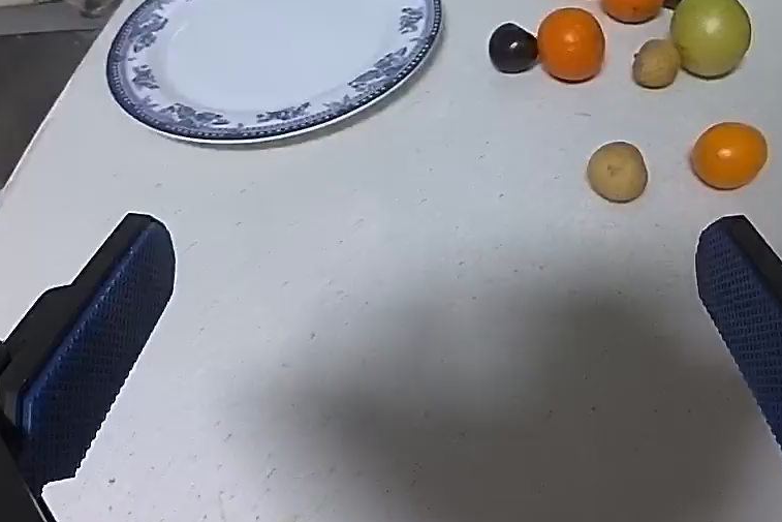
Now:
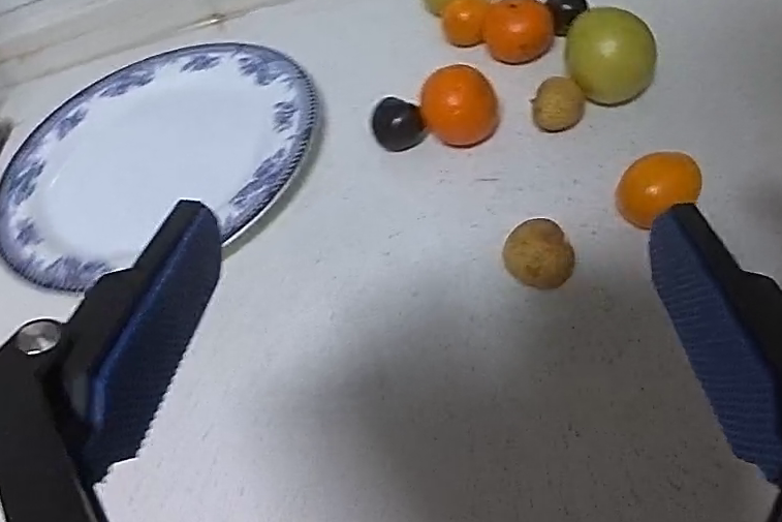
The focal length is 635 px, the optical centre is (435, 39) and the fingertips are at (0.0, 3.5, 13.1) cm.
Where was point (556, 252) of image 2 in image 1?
[632, 170]
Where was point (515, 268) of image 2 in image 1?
[594, 176]
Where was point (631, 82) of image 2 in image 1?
[725, 60]
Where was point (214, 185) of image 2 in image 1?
[334, 69]
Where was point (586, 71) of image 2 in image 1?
[687, 42]
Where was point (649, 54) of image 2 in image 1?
[744, 39]
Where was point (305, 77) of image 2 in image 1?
out of view
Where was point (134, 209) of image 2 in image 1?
[250, 76]
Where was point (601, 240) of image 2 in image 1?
[671, 186]
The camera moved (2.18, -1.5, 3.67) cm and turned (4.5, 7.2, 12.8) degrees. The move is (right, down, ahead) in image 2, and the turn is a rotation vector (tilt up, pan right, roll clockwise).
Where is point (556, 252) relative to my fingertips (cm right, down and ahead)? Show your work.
Match in image 1: (632, 170)
Lens distortion: too large to triangulate
Depth by eye ≈ 22.7 cm
Right of the camera ≈ 4.6 cm
Down from the camera ≈ 8.0 cm
Offset = (right, down, depth) − fingertips = (4.6, 8.0, 22.7) − (0.0, 3.5, 13.1) = (4.6, 4.5, 9.6) cm
Between the fingers? no
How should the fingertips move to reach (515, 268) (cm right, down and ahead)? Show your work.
Match in image 1: (594, 176)
Lens distortion: too large to triangulate
Depth by eye ≈ 23.0 cm
Right of the camera ≈ 3.1 cm
Down from the camera ≈ 8.7 cm
Offset = (right, down, depth) − fingertips = (3.1, 8.7, 23.0) − (0.0, 3.5, 13.1) = (3.1, 5.2, 9.9) cm
Between the fingers? no
